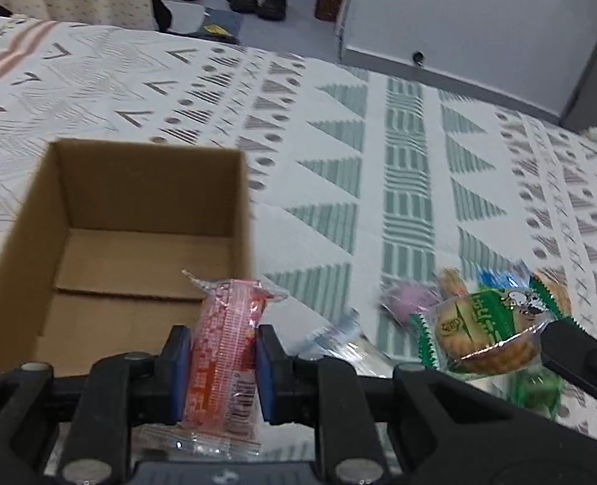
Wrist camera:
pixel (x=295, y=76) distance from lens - 0.63 m.
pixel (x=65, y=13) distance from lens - 0.76 m.
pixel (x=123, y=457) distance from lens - 0.06 m.
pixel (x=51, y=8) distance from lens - 0.74 m.
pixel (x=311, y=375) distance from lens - 0.10 m.
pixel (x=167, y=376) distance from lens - 0.10 m.
